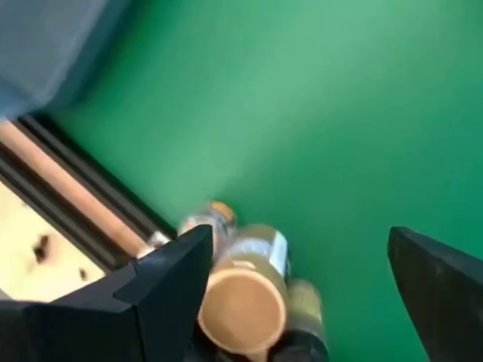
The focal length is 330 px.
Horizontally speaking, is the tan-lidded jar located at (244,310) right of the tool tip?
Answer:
Nope.
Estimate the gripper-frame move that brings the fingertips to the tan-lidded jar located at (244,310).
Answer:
2.1 cm to the left, 8.7 cm down and 6.7 cm forward.
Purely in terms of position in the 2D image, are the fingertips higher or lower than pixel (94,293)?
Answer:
Higher.
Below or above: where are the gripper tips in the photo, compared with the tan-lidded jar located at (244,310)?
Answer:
Above.
